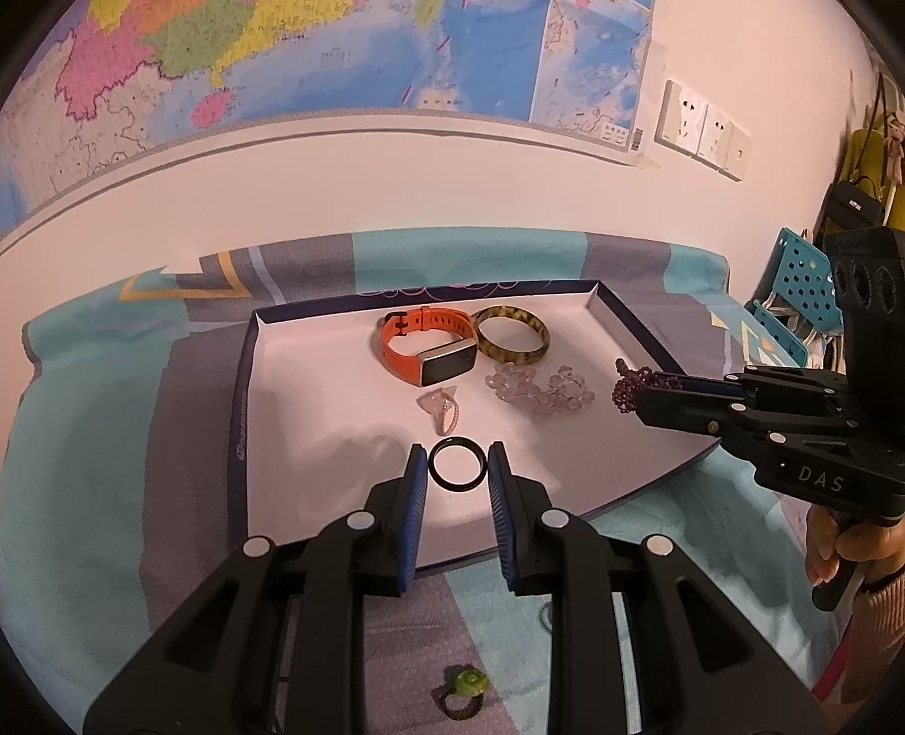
**Question:** Does the orange watch have a width larger than 3 cm?
**Answer:** yes

**Question:** please estimate depth for the orange watch
No need to be exact.
**Answer:** approx. 22 cm

